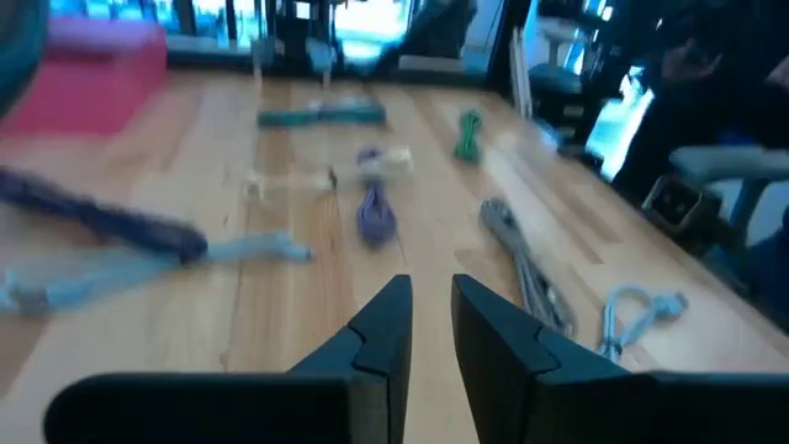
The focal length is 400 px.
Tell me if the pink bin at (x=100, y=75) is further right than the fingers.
no

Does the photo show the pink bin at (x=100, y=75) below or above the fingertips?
In the photo, the pink bin at (x=100, y=75) is above the fingertips.

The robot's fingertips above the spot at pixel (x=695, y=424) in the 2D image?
Yes.

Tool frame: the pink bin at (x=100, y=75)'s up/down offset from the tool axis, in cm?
From the hand camera's perspective, the pink bin at (x=100, y=75) is offset from the gripper centerline by 6.2 cm up.

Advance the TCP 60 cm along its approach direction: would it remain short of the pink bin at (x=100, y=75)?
no

